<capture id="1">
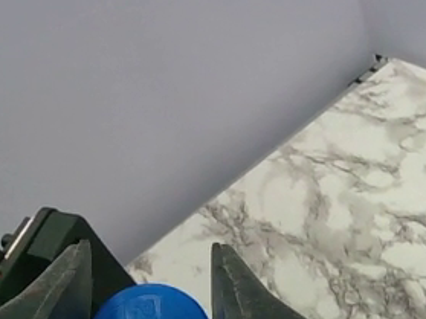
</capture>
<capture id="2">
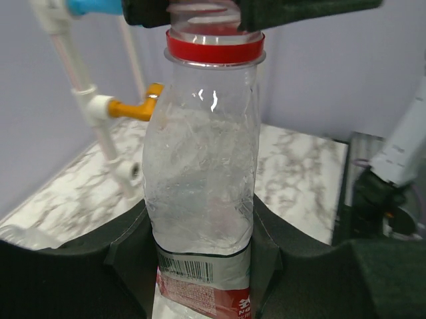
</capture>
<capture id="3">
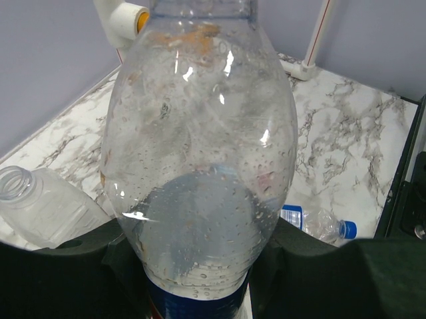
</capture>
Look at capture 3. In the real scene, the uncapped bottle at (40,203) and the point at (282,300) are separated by 0.313 m, point to point.
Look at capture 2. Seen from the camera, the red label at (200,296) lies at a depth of 0.107 m.
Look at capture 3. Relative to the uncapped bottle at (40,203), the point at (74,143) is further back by 0.285 m.
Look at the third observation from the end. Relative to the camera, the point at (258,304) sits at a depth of 0.101 m.
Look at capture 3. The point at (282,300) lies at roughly 0.064 m from the camera.
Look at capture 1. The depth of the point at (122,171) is 0.780 m.
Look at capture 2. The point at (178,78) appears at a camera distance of 0.088 m.
